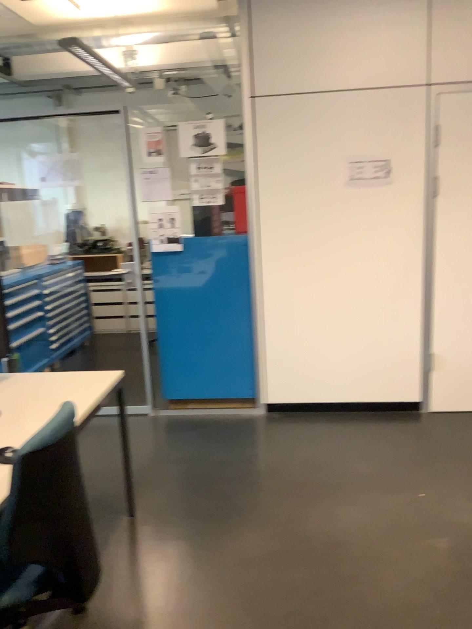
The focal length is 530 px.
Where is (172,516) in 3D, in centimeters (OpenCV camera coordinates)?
(-31, 97, 251)

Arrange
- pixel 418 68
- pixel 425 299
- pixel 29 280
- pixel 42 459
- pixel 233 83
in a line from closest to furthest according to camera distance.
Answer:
pixel 42 459
pixel 418 68
pixel 425 299
pixel 233 83
pixel 29 280

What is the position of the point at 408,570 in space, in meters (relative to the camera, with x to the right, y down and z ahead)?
(0.68, 1.02, 2.08)

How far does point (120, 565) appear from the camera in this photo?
7.17ft

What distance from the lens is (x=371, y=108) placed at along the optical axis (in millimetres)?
3205

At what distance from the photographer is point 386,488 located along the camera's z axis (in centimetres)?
265

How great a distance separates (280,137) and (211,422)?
1.92 metres

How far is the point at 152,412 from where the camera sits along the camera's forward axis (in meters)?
3.77

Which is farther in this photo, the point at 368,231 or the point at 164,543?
the point at 368,231

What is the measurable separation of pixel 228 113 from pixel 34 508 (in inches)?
119

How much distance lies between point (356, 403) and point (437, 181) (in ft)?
5.09

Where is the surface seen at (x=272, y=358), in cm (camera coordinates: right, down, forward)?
(25, 32, 361)

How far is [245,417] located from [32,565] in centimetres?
225

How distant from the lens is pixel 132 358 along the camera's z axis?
190 inches

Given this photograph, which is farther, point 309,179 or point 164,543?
point 309,179

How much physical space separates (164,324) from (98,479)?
116 centimetres

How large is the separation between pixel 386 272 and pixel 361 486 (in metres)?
1.41

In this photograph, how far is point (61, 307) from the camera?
4.94 m

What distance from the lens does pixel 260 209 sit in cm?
339

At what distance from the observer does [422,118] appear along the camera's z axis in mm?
3191

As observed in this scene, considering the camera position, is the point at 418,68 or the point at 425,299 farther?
the point at 425,299

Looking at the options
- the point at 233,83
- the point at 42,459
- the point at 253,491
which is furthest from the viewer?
the point at 233,83

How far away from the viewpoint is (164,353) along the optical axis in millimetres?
3691
